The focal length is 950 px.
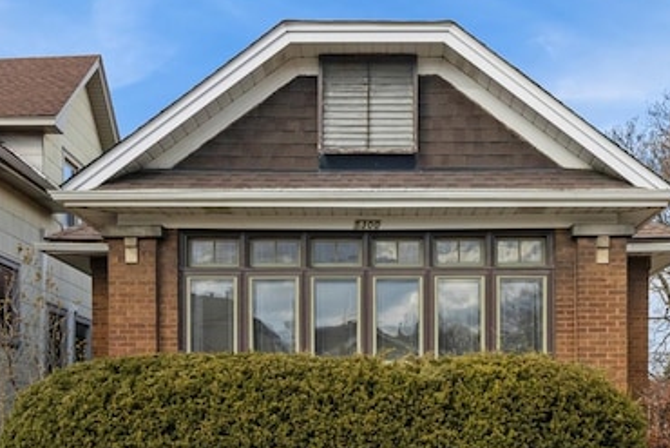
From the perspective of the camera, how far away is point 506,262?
11.0 meters

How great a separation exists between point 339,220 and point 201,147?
1.93m

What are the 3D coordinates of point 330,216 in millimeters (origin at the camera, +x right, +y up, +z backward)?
(-49, 82, -10963)

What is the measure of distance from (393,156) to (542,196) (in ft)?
6.52

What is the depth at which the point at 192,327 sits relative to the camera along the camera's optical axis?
11.1m

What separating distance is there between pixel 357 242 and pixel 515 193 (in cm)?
196

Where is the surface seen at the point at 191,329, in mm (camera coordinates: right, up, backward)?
(-1664, -1219, -11106)

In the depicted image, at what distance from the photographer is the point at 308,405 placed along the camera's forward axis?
862cm

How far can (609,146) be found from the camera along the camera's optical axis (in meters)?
10.8

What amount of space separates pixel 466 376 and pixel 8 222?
31.5 ft

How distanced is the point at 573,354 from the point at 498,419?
2.61 metres

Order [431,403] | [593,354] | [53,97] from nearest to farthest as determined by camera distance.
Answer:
[431,403]
[593,354]
[53,97]

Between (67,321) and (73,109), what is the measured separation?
4.05 metres

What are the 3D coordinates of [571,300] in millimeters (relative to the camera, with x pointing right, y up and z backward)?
(2721, -876, -10850)

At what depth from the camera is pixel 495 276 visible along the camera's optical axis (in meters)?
11.0

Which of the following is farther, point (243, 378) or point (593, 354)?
point (593, 354)

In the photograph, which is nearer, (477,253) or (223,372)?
(223,372)

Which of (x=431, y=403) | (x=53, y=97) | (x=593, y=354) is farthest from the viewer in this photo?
(x=53, y=97)

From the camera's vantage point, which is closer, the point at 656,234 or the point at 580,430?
the point at 580,430

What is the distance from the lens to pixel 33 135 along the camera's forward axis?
16.9 m

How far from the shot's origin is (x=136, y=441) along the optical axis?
8.65 meters

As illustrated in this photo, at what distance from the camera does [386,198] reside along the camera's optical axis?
10.4 metres

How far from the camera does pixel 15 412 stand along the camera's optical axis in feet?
30.7
